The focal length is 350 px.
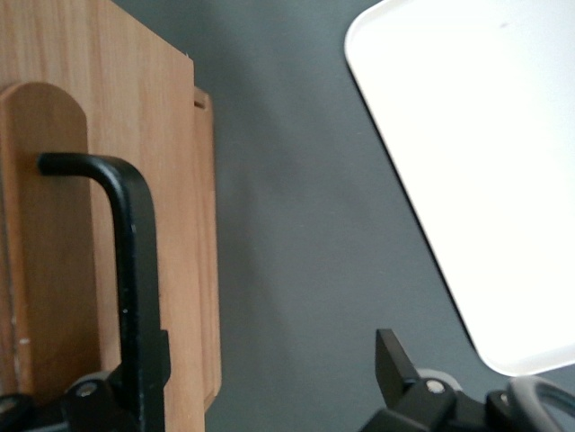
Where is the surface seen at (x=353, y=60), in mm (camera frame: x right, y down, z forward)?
(62, -155, 343)

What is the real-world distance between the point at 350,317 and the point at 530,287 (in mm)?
179

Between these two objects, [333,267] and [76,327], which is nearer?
[76,327]

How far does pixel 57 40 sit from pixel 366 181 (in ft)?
0.924

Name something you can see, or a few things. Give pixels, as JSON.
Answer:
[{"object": "thin black wire handle", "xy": [126, 270]}]

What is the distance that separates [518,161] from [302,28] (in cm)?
24.9

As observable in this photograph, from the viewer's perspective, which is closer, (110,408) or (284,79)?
(110,408)

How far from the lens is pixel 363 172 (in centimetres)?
35.7

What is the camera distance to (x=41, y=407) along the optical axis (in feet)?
0.330

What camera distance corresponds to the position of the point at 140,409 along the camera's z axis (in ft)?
0.360

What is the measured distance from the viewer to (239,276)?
40.0 centimetres

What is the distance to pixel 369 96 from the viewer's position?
34.4cm

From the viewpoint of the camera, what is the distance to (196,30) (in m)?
0.376

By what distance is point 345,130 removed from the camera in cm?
35.6

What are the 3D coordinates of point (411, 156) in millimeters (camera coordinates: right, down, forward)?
(119, -60, 343)

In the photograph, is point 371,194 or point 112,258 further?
point 371,194

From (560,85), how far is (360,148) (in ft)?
0.603

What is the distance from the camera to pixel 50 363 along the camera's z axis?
0.370ft
